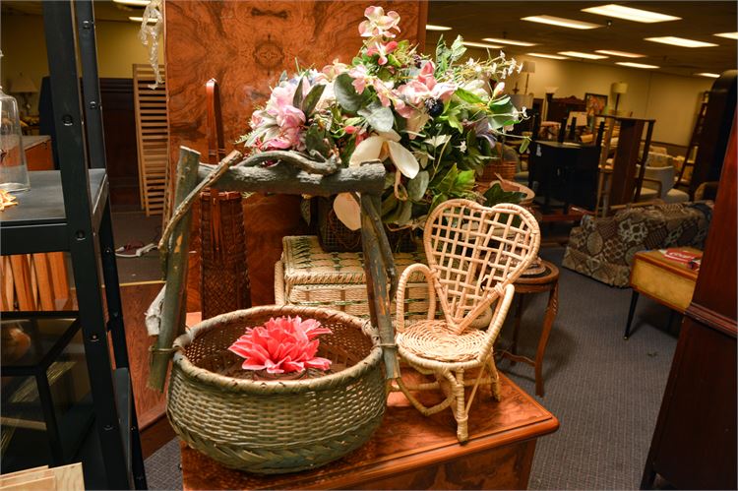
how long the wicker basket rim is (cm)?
Looks like 29.4 cm.
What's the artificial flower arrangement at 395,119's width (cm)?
Probably around 50.9 cm.
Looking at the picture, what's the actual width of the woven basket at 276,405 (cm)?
30.7 cm, roughly.
